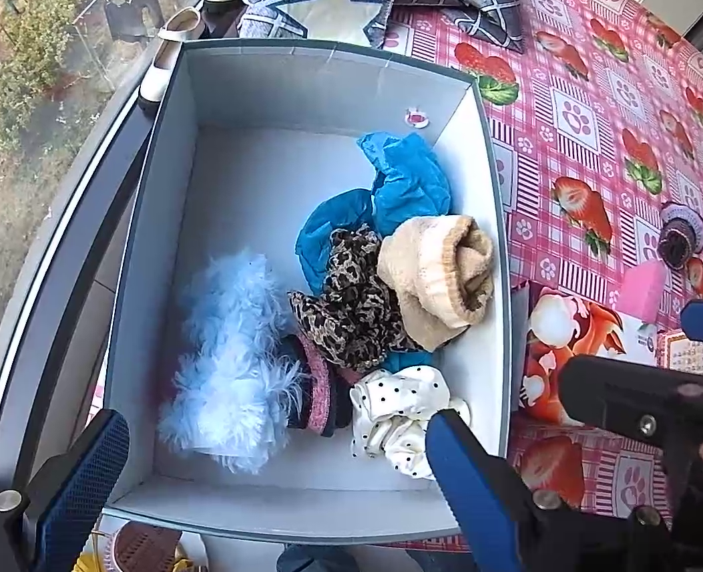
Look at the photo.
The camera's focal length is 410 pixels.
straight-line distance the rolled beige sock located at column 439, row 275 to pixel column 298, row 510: 15 centimeters
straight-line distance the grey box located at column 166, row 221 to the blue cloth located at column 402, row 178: 15 centimeters
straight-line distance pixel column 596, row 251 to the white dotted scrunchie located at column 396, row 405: 28 centimeters
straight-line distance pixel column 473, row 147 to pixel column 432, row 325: 12 centimeters
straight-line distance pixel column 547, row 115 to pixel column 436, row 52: 14 centimeters
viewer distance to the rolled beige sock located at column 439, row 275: 21 centimeters
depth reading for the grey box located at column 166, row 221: 24 centimeters
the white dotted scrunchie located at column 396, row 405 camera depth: 22 centimeters
